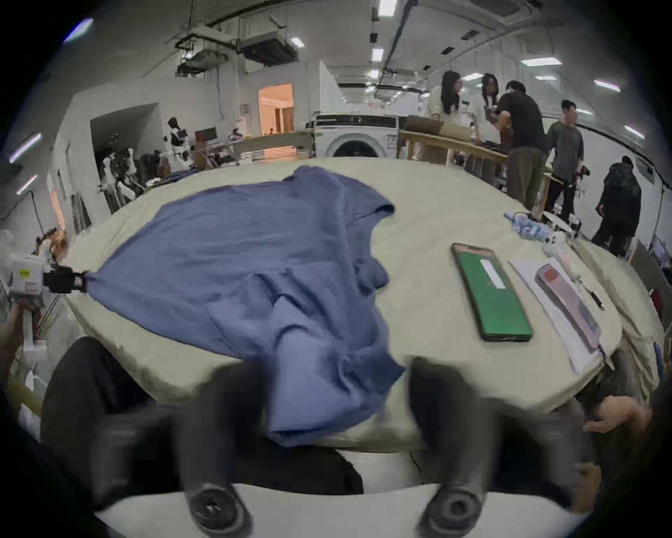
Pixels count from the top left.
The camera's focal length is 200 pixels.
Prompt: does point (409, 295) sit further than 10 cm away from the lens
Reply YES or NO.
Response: YES

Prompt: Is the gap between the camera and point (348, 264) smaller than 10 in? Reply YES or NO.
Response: YES

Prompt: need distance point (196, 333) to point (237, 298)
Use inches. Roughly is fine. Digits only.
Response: 2

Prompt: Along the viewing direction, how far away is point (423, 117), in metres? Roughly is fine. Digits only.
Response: 1.16

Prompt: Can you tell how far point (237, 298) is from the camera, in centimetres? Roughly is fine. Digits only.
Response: 19

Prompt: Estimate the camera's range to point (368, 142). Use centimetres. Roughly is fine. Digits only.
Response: 121

